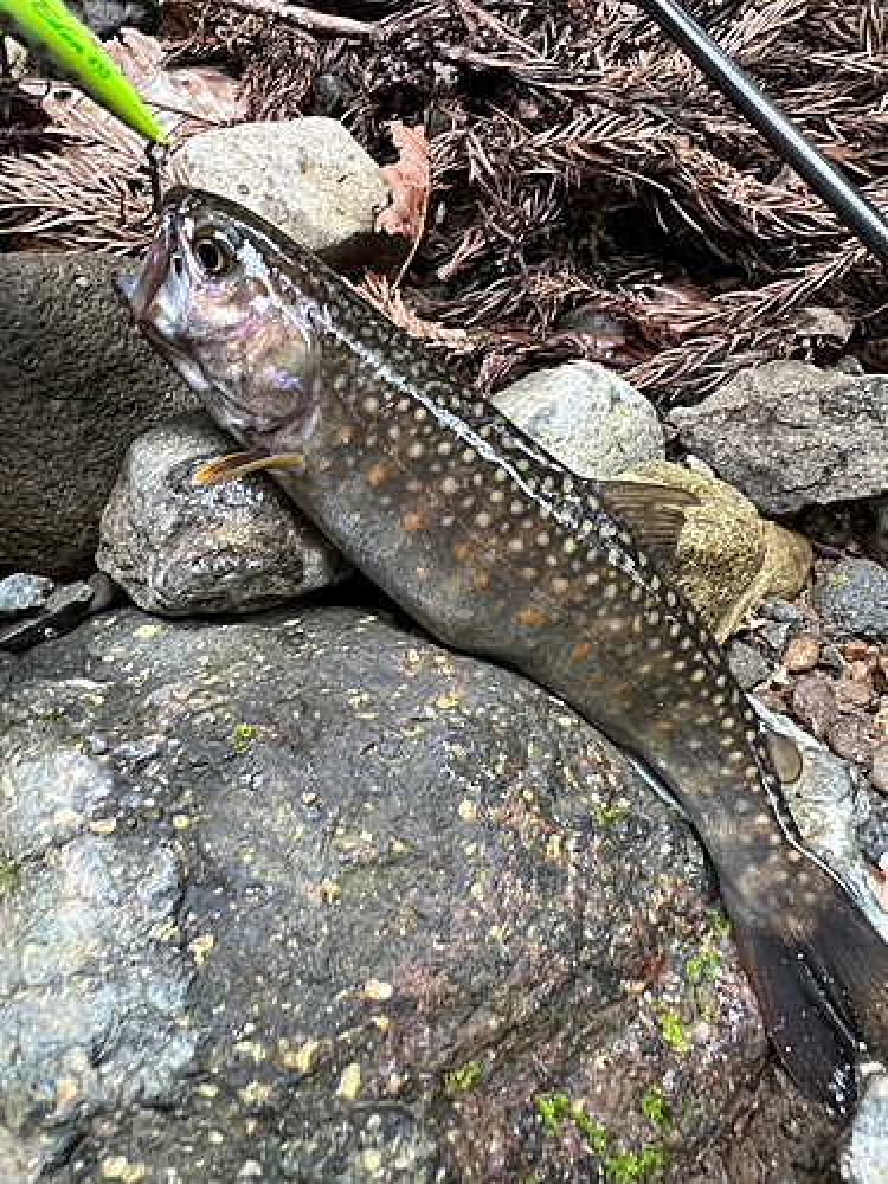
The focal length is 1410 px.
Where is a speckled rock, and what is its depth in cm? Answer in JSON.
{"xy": [207, 531], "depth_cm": 30.8}
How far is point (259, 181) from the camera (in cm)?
35.2
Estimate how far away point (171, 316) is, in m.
0.30
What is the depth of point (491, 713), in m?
0.30
